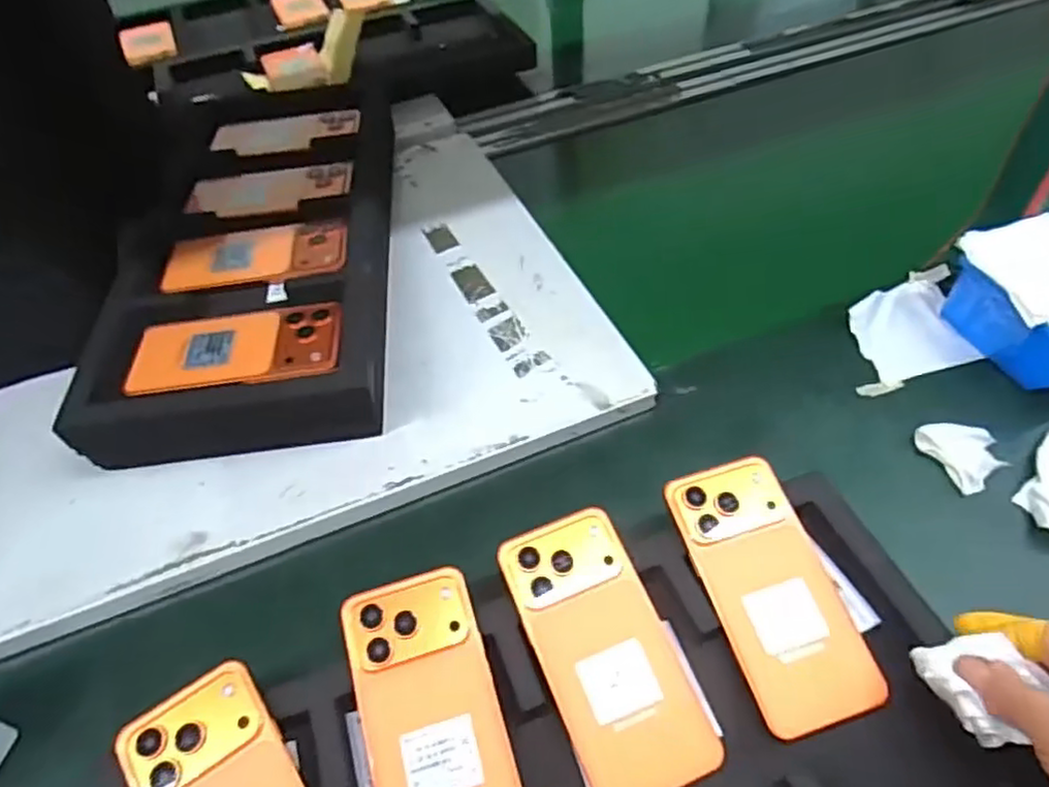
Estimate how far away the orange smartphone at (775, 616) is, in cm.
43.3
